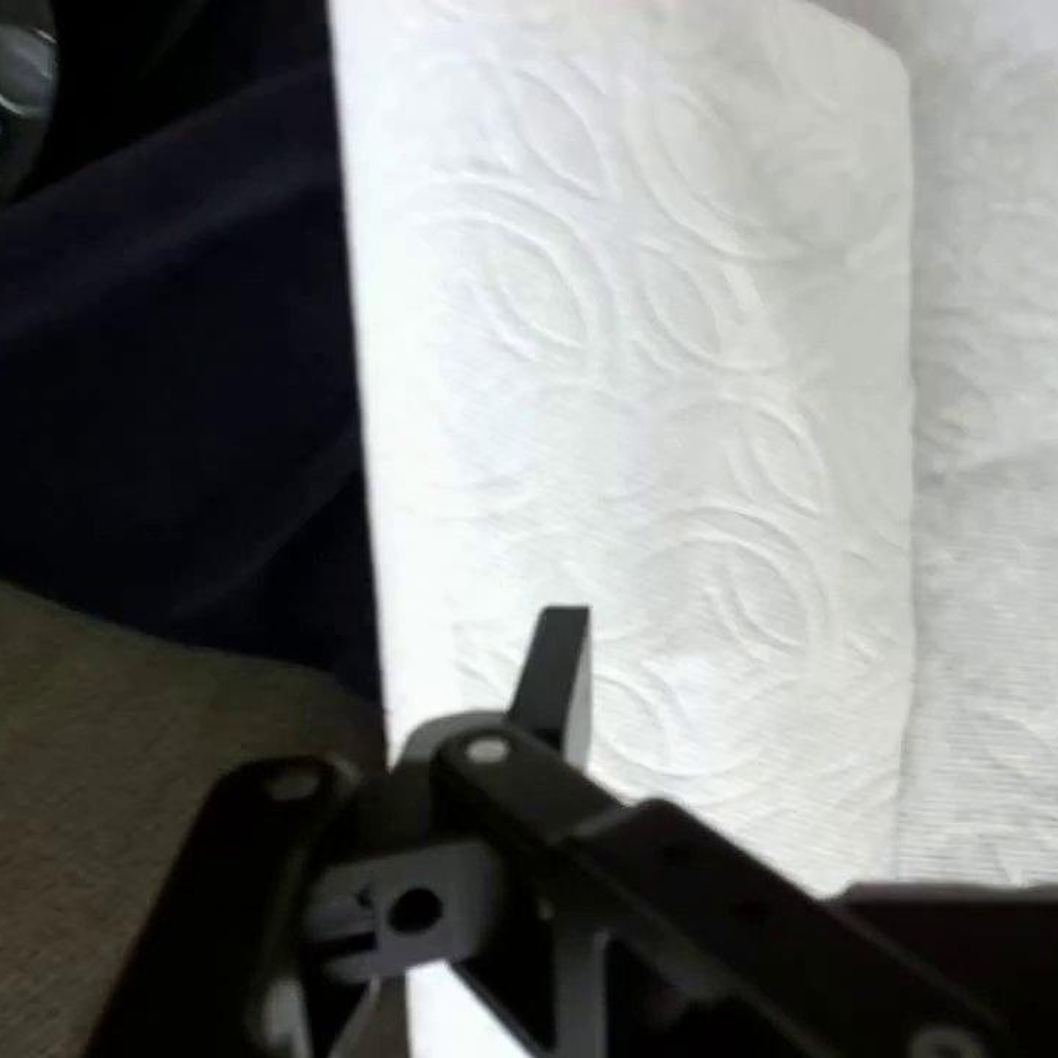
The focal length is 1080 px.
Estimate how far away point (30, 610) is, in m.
0.293
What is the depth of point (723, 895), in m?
0.086
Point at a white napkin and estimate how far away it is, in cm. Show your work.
Pixel: (628, 159)
Edge pixels: (367, 445), (909, 442)
Apparent span = √((909 - 367)² + (445 - 442)²) = 542 px
Real span ≈ 11.2 cm
Depth = focal length · real span / apparent span = 1080 · 11.2 / 542 = 22.3 cm
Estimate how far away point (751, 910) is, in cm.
8.4
